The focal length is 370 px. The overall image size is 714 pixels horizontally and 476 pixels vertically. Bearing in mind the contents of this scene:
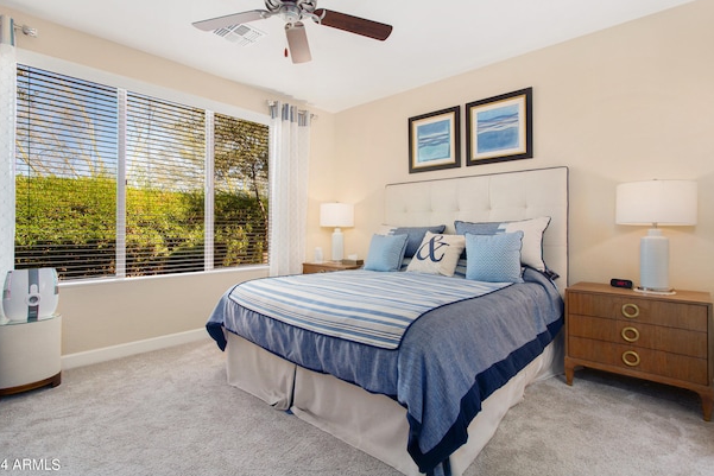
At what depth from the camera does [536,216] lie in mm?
3033

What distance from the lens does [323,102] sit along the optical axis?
4431 millimetres

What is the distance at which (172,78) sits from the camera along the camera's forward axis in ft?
11.1

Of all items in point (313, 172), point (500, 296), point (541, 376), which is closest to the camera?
point (500, 296)

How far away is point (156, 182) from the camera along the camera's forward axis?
3361mm

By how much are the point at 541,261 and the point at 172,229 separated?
3.22 m

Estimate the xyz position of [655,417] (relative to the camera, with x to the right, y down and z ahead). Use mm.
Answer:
(1683, 1012, 2093)

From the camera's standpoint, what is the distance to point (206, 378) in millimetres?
2659

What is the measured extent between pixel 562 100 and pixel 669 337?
1902mm

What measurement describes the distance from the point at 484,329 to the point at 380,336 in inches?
21.1

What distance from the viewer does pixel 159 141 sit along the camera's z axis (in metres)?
3.39

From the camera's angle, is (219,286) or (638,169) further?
(219,286)

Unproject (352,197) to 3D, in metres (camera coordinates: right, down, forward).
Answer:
(-0.06, -0.51, 4.61)

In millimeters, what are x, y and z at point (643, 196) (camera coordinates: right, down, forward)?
(1783, -260, 2296)

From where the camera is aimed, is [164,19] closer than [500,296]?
No

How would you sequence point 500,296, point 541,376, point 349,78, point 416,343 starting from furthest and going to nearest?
point 349,78 > point 541,376 > point 500,296 > point 416,343

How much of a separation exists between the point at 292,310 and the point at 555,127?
259cm

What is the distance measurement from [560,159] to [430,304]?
203 cm

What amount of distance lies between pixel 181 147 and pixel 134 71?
0.72 metres

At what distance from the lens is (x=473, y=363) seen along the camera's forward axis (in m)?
1.60

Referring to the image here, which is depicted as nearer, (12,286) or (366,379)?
(366,379)

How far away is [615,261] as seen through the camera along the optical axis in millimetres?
2746

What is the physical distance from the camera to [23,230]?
267 cm
